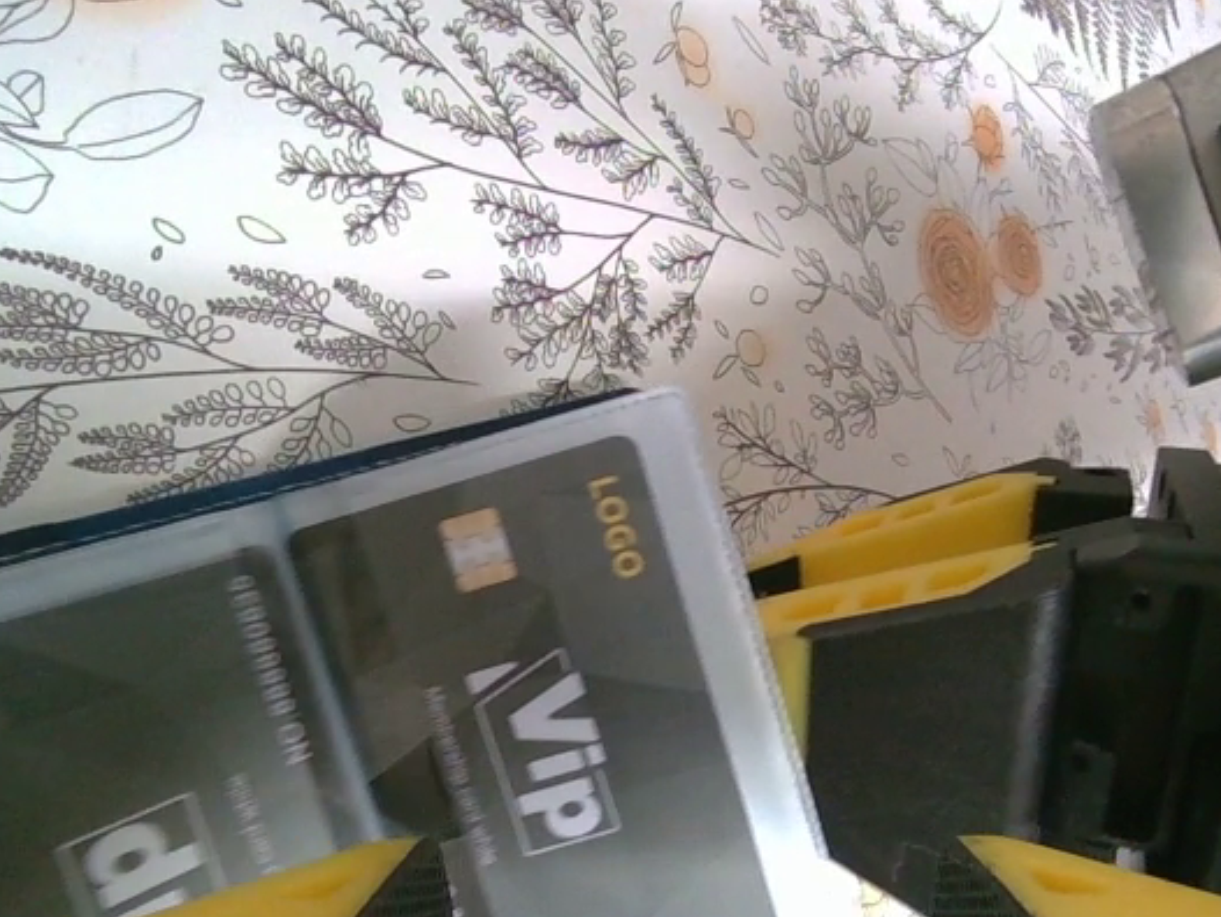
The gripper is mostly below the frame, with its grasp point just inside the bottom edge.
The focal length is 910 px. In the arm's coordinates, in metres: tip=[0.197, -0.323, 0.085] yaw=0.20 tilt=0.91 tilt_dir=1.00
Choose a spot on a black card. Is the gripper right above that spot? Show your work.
Black card: at (504, 627)
Going straight down, the gripper lands at: (482, 832)
Error right in the image ≈ 0.000 m
Error up in the image ≈ 0.029 m
Image right, in the arm's axes = (cos(yaw), sin(yaw)) = (cos(0.20), sin(0.20)) = (0.980, 0.199)
Image up, in the arm's axes = (-sin(yaw), cos(yaw)) = (-0.199, 0.980)
Move = error right * image right + error up * image up = 0.000 * (0.980, 0.199) + 0.029 * (-0.199, 0.980) = (-0.006, 0.028) m
Goal = tip + move = (0.197, -0.323) + (-0.006, 0.028) = (0.191, -0.295) m
Distance to move = sqrt((-0.006)^2 + 0.028^2) = 0.029 m
Lined up (within 0.02 m)? 0.029 >= 0.02, so no
